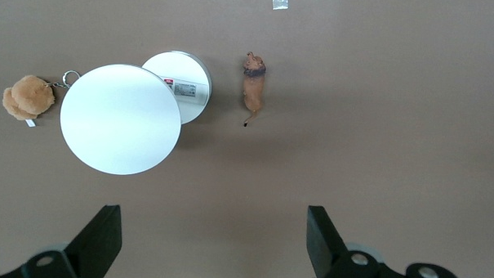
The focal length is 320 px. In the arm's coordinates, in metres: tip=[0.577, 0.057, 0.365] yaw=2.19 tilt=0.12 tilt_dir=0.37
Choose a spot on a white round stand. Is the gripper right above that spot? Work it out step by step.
White round stand: pixel (121, 120)
Where the gripper would land: (235, 84)
Gap right in the image ≈ -0.109 m
Gap up in the image ≈ 0.005 m (as if seen from straight overhead; perspective puts the point's pixel below the landing spot)
Image right, in the arm's axes = (cos(yaw), sin(yaw)) = (cos(2.19), sin(2.19)) = (-0.580, 0.814)
Image up, in the arm's axes = (-sin(yaw), cos(yaw)) = (-0.814, -0.580)
Move = gap right · image right + gap up · image up = -0.109 · (-0.580, 0.814) + 0.005 · (-0.814, -0.580) = (0.059, -0.092) m
Target = tip + move = (0.577, 0.057) + (0.059, -0.092) = (0.636, -0.035) m
Distance to move = √(0.059² + (-0.092)²) = 0.109 m
Lined up (within 0.02 m)? 0.109 ≥ 0.02, so no
